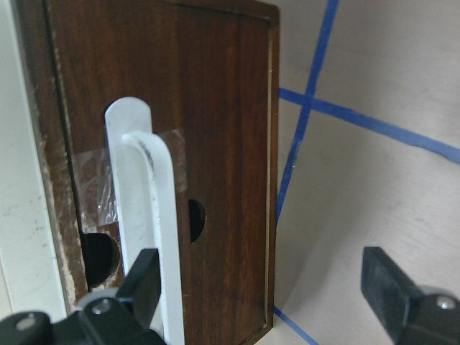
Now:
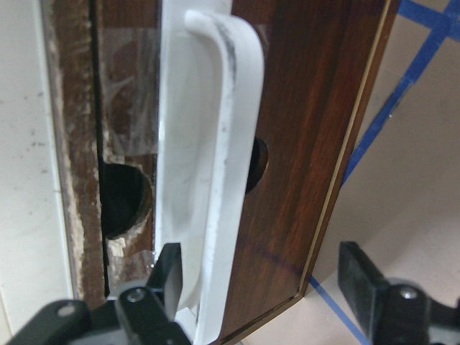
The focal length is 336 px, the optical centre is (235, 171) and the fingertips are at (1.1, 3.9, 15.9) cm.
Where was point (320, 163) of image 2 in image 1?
[251, 209]
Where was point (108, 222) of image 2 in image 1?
[91, 275]
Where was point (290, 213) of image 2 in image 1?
[237, 252]
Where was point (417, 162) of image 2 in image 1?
[318, 195]
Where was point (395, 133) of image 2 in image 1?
[299, 178]
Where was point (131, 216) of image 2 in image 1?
[107, 269]
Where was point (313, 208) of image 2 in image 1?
[257, 246]
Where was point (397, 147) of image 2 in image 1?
[304, 188]
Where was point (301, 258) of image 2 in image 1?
[259, 290]
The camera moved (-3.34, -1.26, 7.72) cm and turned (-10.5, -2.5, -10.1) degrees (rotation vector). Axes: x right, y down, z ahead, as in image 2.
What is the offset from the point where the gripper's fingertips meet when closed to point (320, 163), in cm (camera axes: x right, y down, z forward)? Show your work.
In image 1: (251, 209)
Lens distortion: small
With the camera's turn undone = (251, 209) rotated by (10.5, 2.5, 10.1) degrees = (264, 151)
Disparity in x = 264 − 320 = -56 px
Pixels from centre = 264 − 235 = 29 px
Depth = (focal length × move right − pixels from centre × move ahead) / disparity = (336 × (-3.34) − 29 × 7.72) / (-56) = (-1122.24 − 223.88) / (-56) = -1346.12 / (-56) = 24.0 cm
Right of the camera = (x − centre x) × depth / focal length = (320 − 235) × 24.0 / 336 = 6.1 cm
Down from the camera = (y − centre y) × depth / focal length = (163 − 171) × 24.0 / 336 = -0.6 cm
From the fingertips = (right, down, depth) − fingertips = (6.1, -0.6, 24.0) − (1.1, 3.9, 15.9) = (5.0, -4.5, 8.1) cm
Is that point where the fingertips would close? no
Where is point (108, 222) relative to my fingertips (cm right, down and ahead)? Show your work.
In image 1: (91, 275)
Lens distortion: small
With the camera's turn undone = (91, 275) rotated by (10.5, 2.5, 10.1) degrees = (102, 186)
Disparity in y = 186 − 222 = -36 px
Pixels from centre = 186 − 171 = 15 px
Depth = (focal length × move down − pixels from centre × move ahead) / disparity = (336 × (-1.26) − 15 × 7.72) / (-36) = (-423.36 − 115.8) / (-36) = -539.16 / (-36) = 15.0 cm
Right of the camera = (x − centre x) × depth / focal length = (108 − 235) × 15.0 / 336 = -5.7 cm
Down from the camera = (y − centre y) × depth / focal length = (222 − 171) × 15.0 / 336 = 2.3 cm
From the fingertips = (right, down, depth) − fingertips = (-5.7, 2.3, 15.0) − (1.1, 3.9, 15.9) = (-6.8, -1.6, -0.9) cm
Is that point where the fingertips would close? no
